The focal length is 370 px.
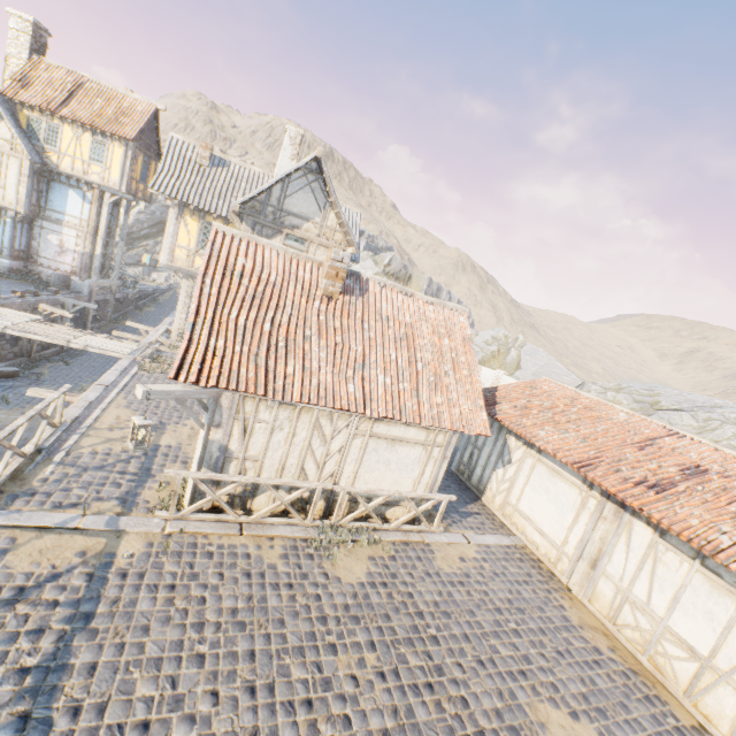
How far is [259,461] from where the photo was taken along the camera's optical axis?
26.4 ft

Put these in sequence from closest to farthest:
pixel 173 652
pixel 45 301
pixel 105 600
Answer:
1. pixel 173 652
2. pixel 105 600
3. pixel 45 301

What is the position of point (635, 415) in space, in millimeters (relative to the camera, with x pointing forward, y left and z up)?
(11703, -8503, -1518)

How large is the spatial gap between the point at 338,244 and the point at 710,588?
1492 centimetres

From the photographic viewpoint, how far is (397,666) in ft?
19.7

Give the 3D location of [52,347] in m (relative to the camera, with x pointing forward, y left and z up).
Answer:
(21.42, 18.38, 1.17)

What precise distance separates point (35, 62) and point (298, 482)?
30797mm

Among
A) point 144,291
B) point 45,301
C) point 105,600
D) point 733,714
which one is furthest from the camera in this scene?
point 144,291

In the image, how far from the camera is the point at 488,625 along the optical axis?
745 cm

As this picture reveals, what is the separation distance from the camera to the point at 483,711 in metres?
5.72

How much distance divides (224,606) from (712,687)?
885cm

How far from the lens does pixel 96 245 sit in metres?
24.7

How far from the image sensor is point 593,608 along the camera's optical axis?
8758mm

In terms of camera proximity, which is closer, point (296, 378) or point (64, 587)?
point (64, 587)

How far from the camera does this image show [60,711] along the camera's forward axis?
13.8 ft

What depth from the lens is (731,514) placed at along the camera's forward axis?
7.27 m

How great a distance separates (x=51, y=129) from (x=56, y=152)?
3.98 feet

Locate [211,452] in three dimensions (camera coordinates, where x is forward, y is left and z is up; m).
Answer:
(7.62, 3.25, -1.75)

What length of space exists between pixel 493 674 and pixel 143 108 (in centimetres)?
3188

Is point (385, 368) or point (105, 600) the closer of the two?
point (105, 600)

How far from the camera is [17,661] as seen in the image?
4.54 m

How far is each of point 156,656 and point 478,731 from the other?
4753 mm

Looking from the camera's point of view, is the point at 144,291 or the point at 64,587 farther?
the point at 144,291
